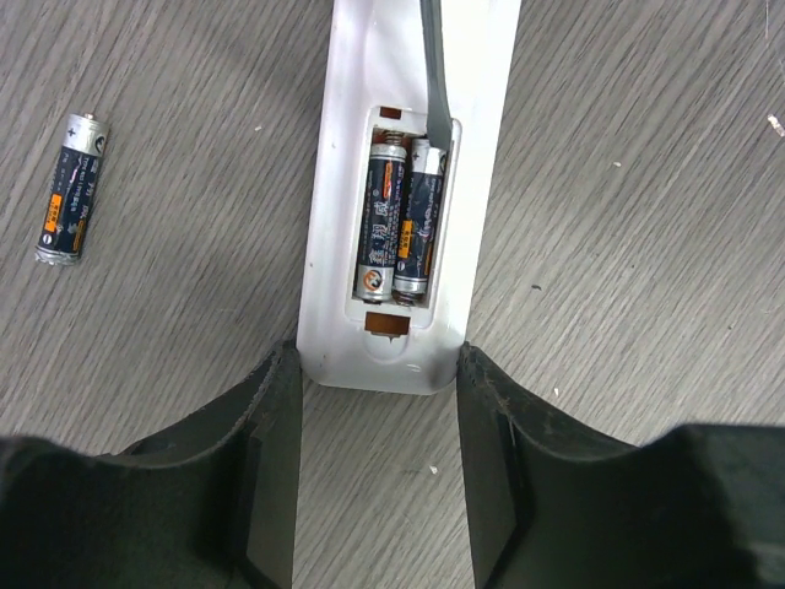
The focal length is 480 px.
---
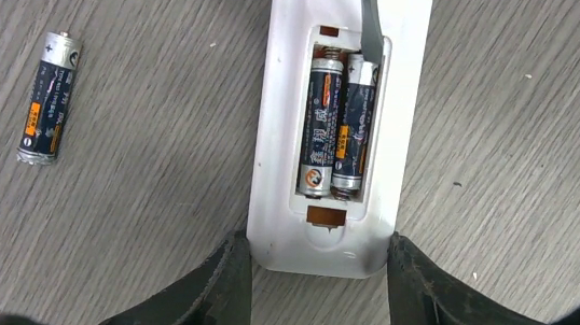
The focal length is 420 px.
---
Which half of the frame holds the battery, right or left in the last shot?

Left

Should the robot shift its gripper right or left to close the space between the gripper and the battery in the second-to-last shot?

Left

